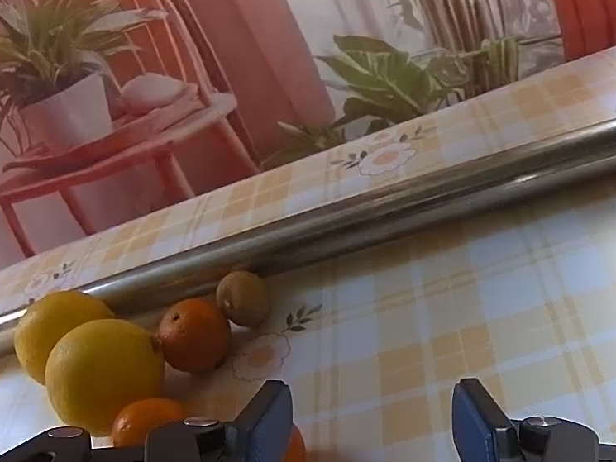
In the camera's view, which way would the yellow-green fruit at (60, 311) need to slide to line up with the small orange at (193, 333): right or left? Right.
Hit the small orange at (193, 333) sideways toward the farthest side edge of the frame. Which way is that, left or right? Right.
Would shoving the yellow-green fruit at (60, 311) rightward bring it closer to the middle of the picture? Yes.
